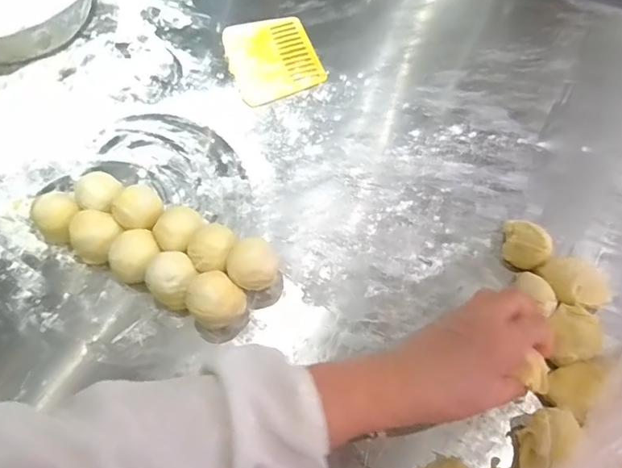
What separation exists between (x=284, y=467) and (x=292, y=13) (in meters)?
0.622

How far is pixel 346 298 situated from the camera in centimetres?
46.1

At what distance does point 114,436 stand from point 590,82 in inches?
25.76

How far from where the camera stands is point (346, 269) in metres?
0.479

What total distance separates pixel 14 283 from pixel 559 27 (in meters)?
0.765

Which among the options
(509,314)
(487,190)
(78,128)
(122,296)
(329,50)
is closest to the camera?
(509,314)

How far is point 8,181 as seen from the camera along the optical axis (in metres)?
0.558

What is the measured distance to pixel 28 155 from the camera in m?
0.573

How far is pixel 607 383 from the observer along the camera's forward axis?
36.0 cm

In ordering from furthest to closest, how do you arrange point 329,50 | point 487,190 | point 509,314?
1. point 329,50
2. point 487,190
3. point 509,314

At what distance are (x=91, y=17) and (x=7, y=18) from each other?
15.4 centimetres

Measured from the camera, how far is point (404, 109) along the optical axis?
58.6 cm

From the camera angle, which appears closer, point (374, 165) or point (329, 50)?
point (374, 165)

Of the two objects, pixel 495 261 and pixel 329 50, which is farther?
pixel 329 50

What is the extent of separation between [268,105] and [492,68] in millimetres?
305

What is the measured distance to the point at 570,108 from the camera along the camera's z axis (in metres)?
0.579

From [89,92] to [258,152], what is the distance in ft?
0.854

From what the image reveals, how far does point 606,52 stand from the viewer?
2.032ft

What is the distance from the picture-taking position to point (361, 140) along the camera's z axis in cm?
56.2

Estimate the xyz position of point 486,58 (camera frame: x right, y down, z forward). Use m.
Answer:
(0.240, -0.240, 0.634)

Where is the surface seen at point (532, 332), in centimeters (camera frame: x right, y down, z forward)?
(16.8, 7.4, 35.4)

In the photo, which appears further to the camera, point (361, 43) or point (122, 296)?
point (361, 43)

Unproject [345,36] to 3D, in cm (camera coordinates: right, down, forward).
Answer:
(4.9, -28.1, 66.0)
